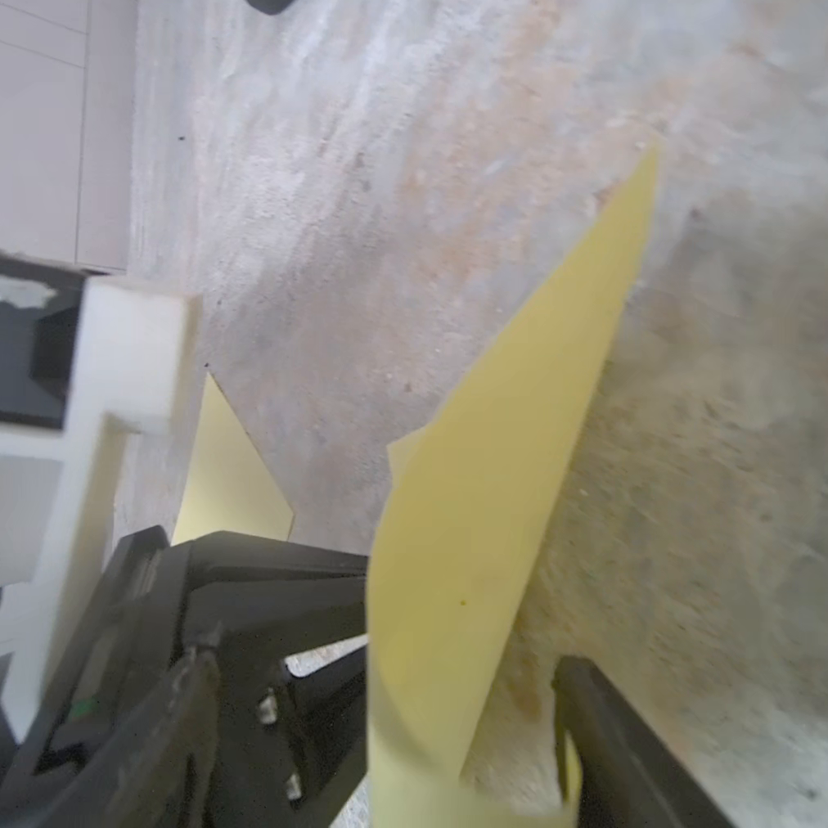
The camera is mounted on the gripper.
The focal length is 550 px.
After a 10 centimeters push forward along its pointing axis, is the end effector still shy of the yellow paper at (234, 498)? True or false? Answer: true
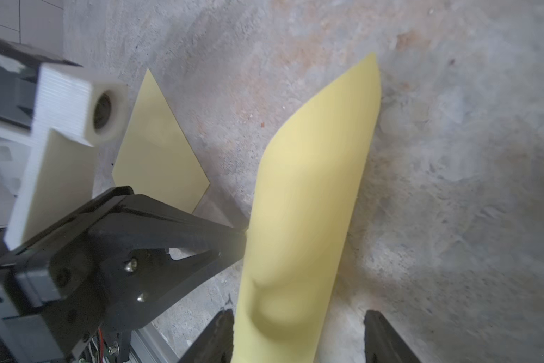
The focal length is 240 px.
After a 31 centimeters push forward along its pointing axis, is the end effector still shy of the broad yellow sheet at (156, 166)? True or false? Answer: false
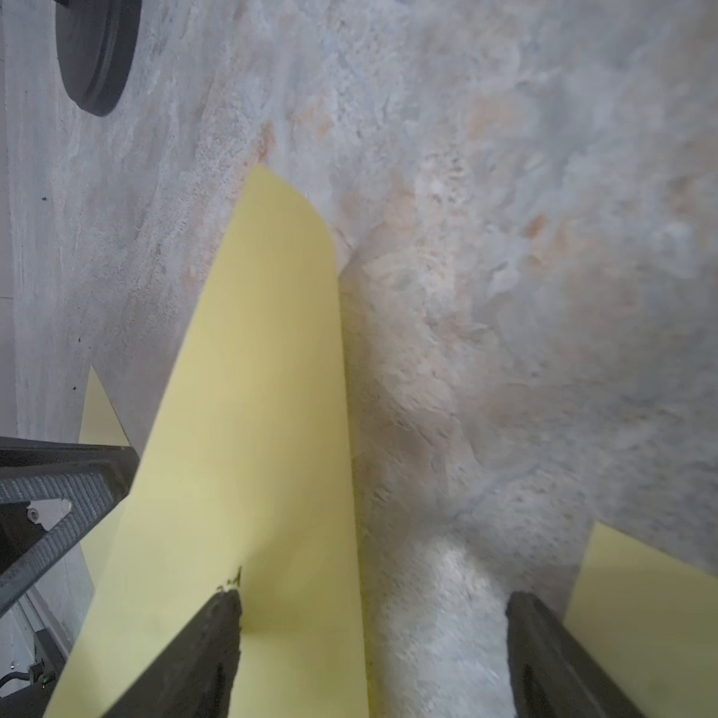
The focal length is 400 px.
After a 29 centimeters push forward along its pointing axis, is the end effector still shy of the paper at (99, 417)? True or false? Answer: false
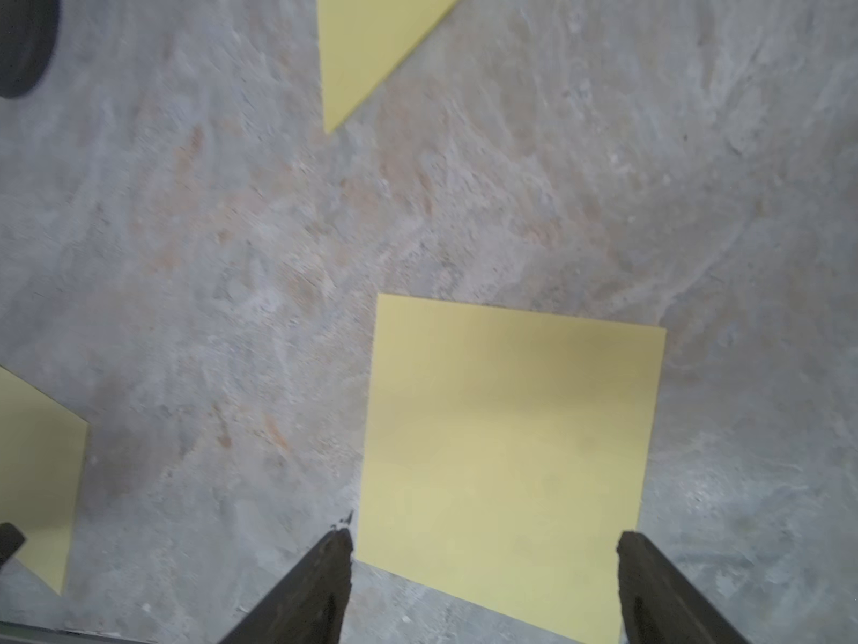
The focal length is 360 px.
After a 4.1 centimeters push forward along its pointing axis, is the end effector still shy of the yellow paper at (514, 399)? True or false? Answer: true
